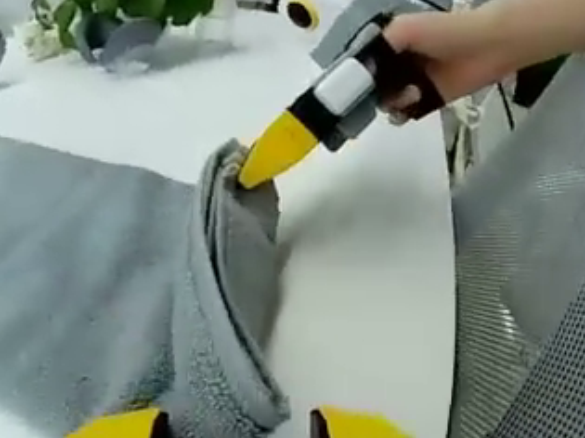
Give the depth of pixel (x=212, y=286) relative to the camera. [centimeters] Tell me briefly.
Seen from the camera, pixel (x=212, y=286) lies at a depth of 15.6 cm.

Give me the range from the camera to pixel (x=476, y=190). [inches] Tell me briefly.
The depth of pixel (x=476, y=190) is 13.1 in.

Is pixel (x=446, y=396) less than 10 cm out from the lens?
nope

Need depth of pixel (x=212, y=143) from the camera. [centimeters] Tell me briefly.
Along the camera's viewing axis, pixel (x=212, y=143) is 35.8 cm out.

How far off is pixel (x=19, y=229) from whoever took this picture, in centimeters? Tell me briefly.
The camera sees pixel (x=19, y=229) at a depth of 20.1 cm.

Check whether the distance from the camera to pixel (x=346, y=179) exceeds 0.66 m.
nope

